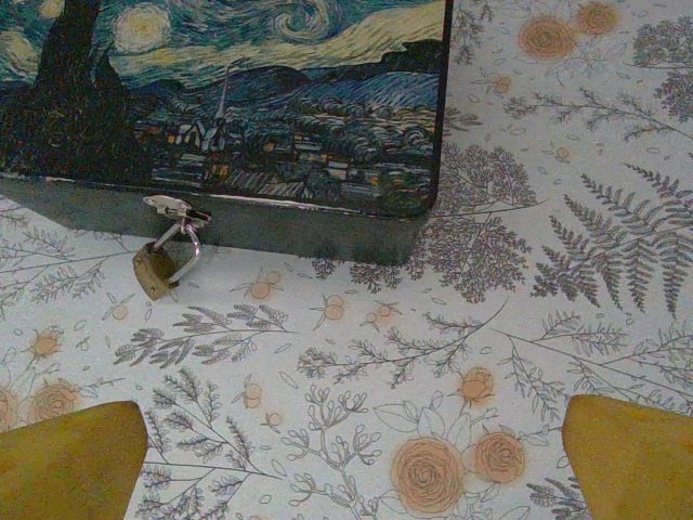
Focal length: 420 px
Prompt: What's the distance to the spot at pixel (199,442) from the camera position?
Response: 0.240m

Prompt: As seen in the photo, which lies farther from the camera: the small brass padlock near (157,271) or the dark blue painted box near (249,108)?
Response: the small brass padlock

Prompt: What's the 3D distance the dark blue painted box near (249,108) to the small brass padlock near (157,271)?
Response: 0.109m

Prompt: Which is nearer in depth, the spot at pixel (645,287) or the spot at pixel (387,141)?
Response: the spot at pixel (387,141)

